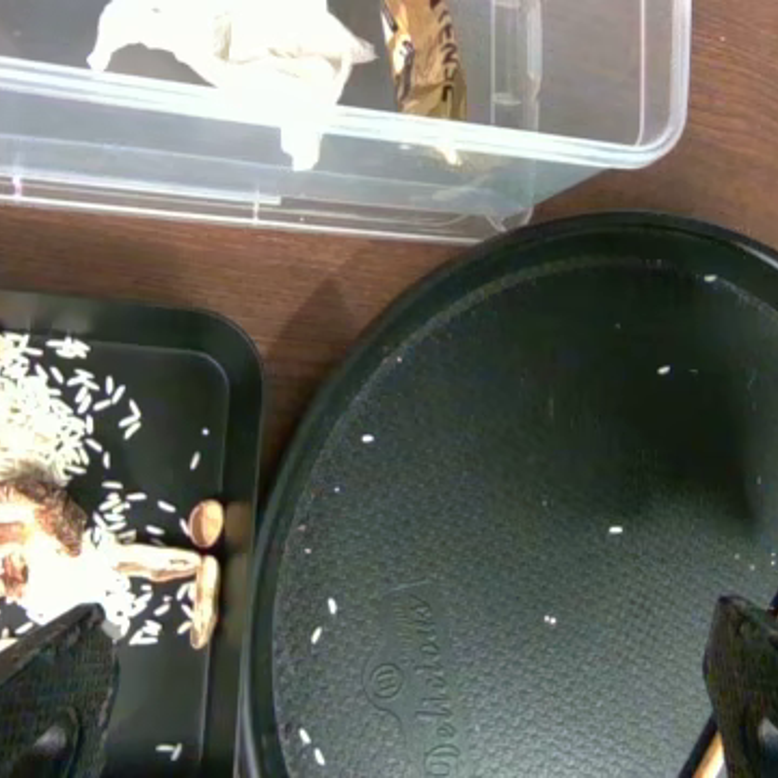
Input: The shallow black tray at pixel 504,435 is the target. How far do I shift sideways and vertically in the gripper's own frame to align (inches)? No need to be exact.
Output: 2 to the right and 3 down
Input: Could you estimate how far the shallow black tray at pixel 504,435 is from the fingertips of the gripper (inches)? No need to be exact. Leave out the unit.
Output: 9
